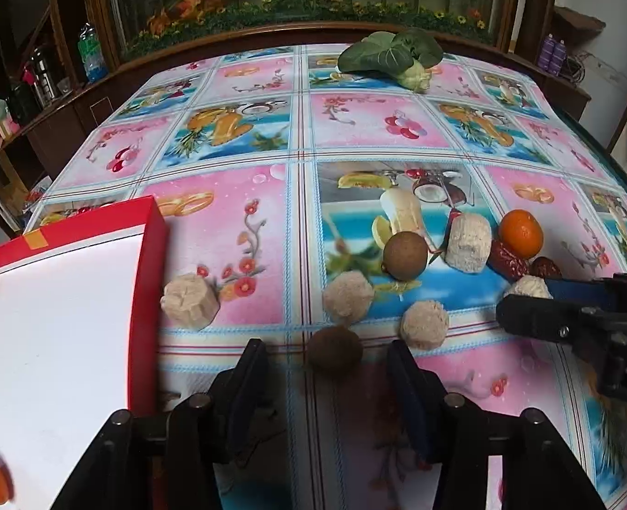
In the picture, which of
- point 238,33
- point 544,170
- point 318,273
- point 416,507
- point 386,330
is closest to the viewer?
point 416,507

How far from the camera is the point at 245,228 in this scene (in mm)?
170

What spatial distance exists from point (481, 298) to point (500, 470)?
9.2cm

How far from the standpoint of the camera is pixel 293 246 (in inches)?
6.30

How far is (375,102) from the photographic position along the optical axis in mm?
277

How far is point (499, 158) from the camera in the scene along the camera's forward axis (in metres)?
0.21

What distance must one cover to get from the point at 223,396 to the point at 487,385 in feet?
0.38

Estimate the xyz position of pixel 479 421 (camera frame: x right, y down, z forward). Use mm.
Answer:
(45, 45, 59)

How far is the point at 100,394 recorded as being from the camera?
10.2 centimetres

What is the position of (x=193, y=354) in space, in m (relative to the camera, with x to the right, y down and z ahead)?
(-0.059, 0.047, 0.123)

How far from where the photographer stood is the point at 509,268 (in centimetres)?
13.3

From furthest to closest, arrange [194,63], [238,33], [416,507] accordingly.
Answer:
[238,33] > [194,63] > [416,507]

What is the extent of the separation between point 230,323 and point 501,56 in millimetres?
1469

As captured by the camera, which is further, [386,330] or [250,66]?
[250,66]

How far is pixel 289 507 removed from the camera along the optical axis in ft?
0.26

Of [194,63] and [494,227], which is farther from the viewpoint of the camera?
[194,63]

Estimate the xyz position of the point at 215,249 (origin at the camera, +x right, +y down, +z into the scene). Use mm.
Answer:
(-58, -4, 161)

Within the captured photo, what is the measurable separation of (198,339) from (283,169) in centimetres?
13.2

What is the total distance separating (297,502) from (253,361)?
6.4cm

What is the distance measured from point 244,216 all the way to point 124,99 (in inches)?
52.17

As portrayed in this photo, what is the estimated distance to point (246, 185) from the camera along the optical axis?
7.63 inches

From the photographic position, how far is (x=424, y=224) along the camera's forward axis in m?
0.17
